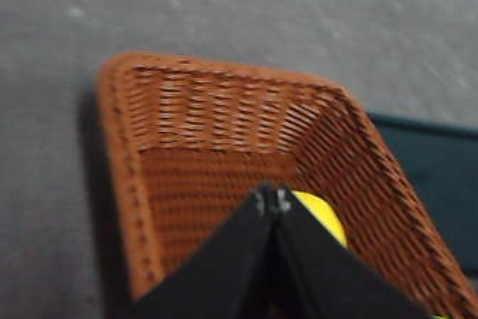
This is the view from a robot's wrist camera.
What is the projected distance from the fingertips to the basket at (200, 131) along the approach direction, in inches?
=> 11.2 in
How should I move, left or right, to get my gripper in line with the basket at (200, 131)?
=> Left
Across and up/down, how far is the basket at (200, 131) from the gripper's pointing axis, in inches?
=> Left: 2.0 in and down: 4.7 in
